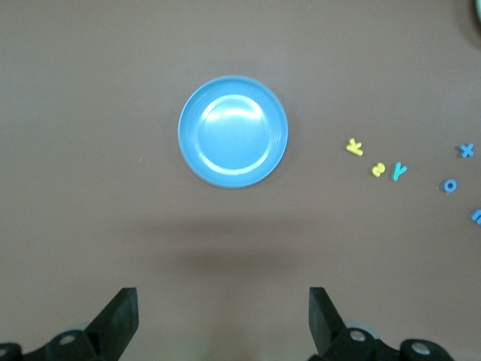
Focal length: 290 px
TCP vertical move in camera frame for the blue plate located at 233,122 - Up
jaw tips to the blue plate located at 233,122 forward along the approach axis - 38.9 cm
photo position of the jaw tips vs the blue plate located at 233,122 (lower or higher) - Lower
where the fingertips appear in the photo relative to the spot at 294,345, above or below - Above
